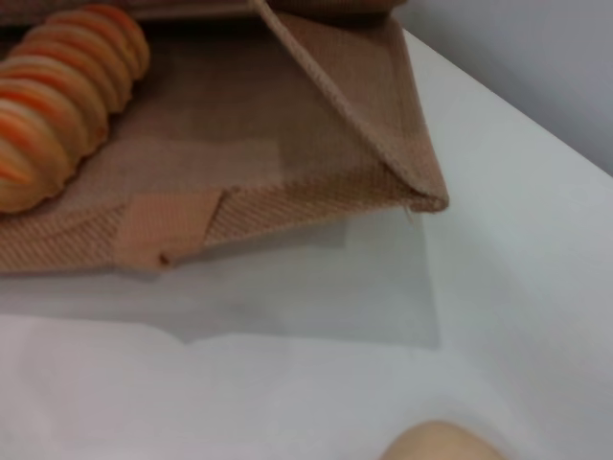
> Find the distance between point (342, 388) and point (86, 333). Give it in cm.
Close to 10.5 cm.
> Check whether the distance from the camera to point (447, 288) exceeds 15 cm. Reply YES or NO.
YES.
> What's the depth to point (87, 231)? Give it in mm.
It's roughly 249 mm from the lens.
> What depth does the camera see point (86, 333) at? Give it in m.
The camera is 0.236 m from point (86, 333).
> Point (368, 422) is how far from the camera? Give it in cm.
I'd estimate 22.0 cm.
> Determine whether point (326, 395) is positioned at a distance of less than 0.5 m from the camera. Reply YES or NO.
YES.
